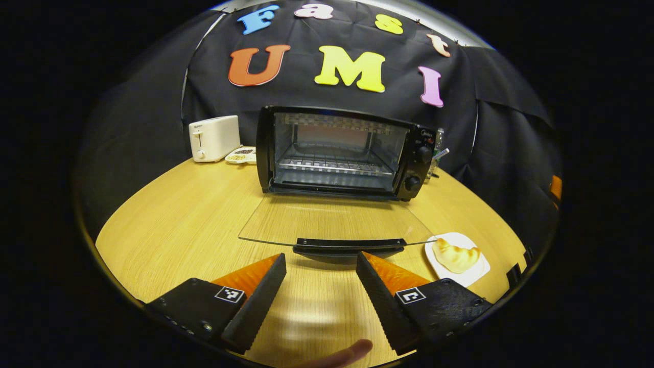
Which has the lower depth value, the small dish at (240,155) or the white toaster at (214,138)?
Answer:
The white toaster
How far off is the spot at pixel (325,71) from whoever took this picture, in cm?
Answer:
53.9 cm
When you look at this photo, can you tell me which of the two, the spot at pixel (325,177) or the spot at pixel (332,223), is positioned farther away from the camera that took it?
Answer:
The spot at pixel (325,177)
Compare the depth of the electric oven at (344,152) and the spot at pixel (276,304). Which is farther?
Answer:
The electric oven at (344,152)
Which is at less depth: the spot at pixel (188,199) or the spot at pixel (309,263)?
Answer:
The spot at pixel (309,263)
